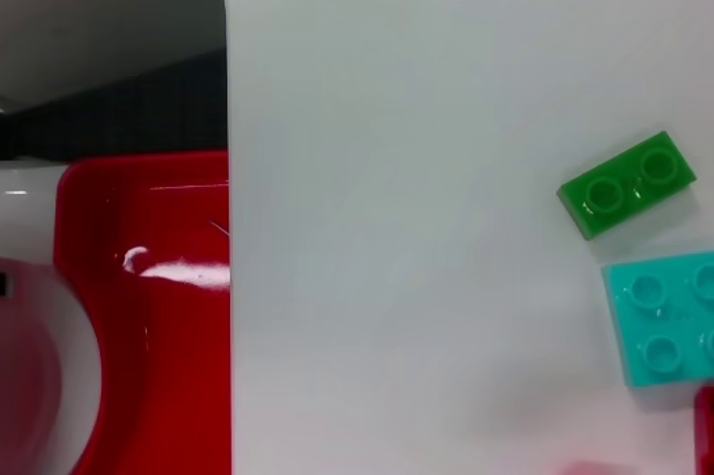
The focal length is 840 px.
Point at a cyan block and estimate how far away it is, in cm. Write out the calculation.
Location: (678, 308)
Endpoints: (669, 257), (690, 380)
Apparent span = √((690 - 669)² + (380 - 257)²) = 125 px
True span ≈ 3.1 cm
Depth = focal length × true span / apparent span = 840 × 3.1 / 125 = 20.8 cm
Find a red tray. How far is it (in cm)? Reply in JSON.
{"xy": [142, 240], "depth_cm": 74.9}
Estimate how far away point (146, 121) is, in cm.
98.3
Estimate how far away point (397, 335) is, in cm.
23.4
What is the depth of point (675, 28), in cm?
24.1
